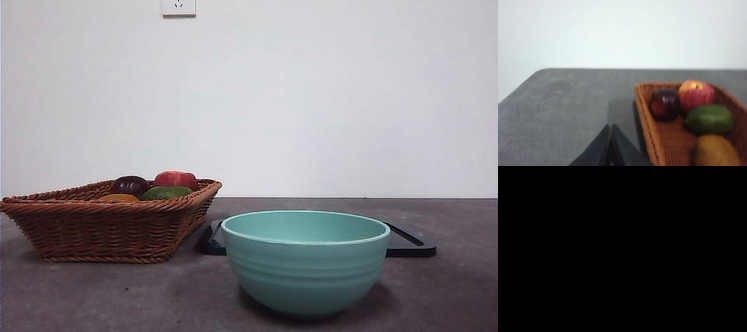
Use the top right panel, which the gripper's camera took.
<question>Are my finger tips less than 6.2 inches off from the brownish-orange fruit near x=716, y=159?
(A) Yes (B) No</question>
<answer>(B)</answer>
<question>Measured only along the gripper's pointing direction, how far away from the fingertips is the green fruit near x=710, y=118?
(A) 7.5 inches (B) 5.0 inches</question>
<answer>(A)</answer>
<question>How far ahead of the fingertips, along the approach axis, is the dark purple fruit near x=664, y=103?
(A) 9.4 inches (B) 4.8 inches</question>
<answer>(A)</answer>
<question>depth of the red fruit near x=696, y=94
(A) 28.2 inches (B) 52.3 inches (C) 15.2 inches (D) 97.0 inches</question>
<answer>(C)</answer>
